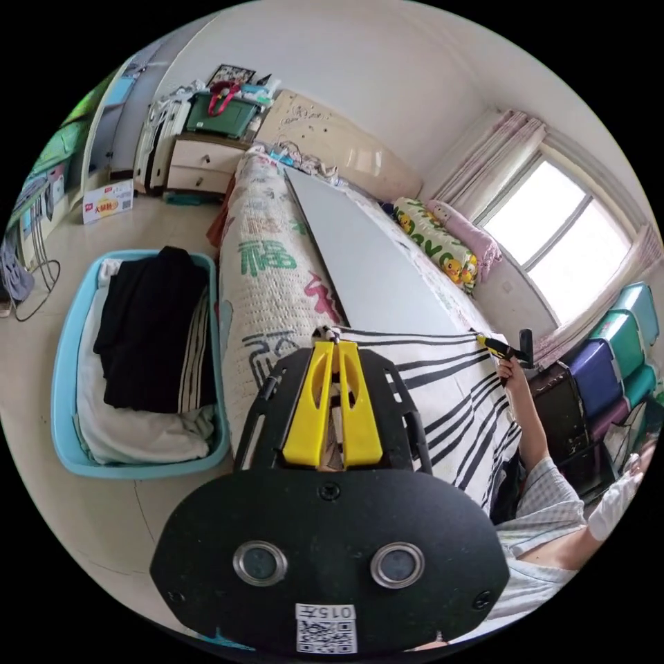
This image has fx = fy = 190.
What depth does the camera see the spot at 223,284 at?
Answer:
41.7 centimetres
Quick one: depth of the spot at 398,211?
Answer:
222.2 centimetres
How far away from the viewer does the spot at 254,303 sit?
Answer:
35.0 centimetres
